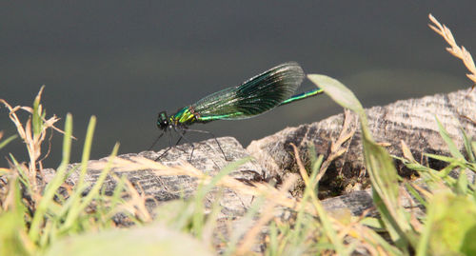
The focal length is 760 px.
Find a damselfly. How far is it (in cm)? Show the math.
Position in the image: (238, 102)
Edge pixels: (152, 146), (303, 77)
Size in pixels = sqrt((303 - 152)**2 + (146 - 77)**2) = 166 px
Physical size ~ 4.9 cm
Distance from the camera = focal length * physical size / size in pixels = 760 * 4.9 / 166 = 22.4 cm
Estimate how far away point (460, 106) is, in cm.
18.6
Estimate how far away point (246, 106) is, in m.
0.226
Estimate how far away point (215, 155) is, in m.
0.165
